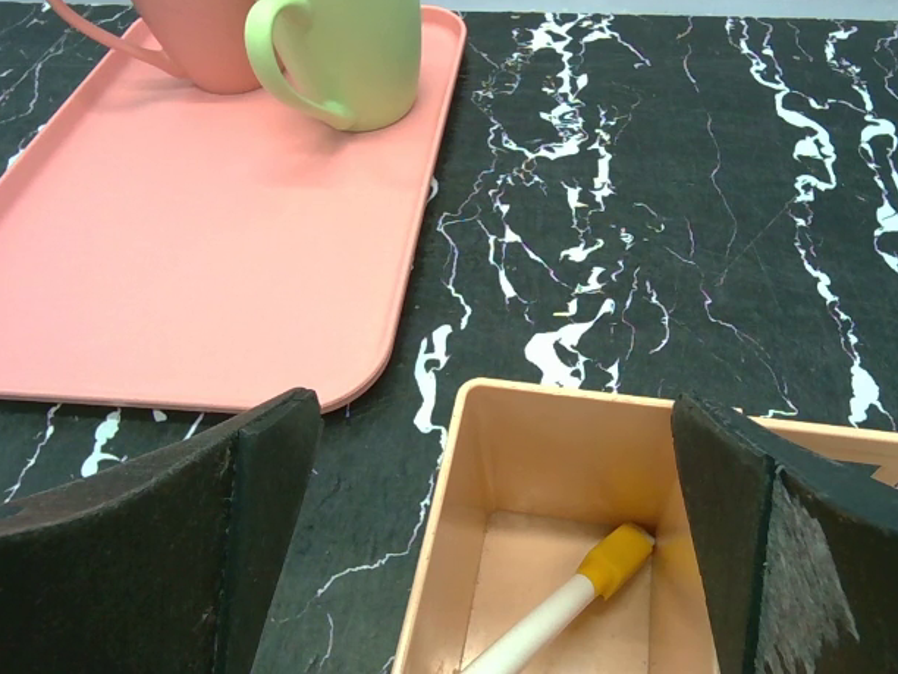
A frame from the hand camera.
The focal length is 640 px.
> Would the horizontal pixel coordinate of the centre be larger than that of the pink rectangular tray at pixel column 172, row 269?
yes
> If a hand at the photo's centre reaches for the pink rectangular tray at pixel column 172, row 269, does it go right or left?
left
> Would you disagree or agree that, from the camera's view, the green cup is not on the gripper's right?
agree
